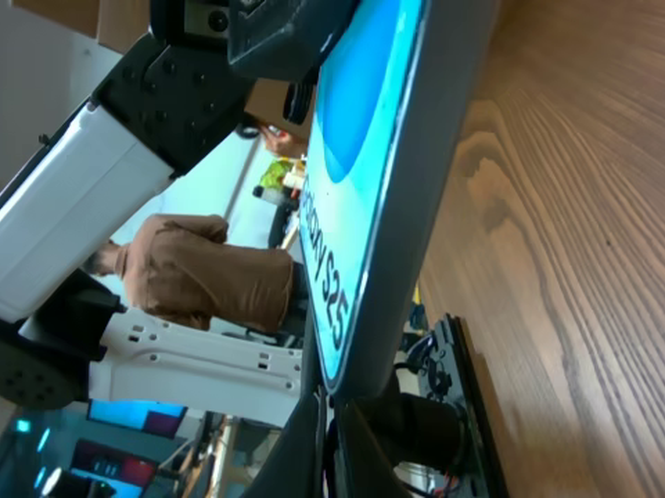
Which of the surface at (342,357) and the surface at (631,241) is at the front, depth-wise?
The surface at (342,357).

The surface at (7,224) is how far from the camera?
25.8 cm.

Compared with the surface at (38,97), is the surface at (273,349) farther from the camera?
No.

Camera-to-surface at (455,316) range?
56.4 cm.

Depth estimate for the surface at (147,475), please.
201.6 cm.

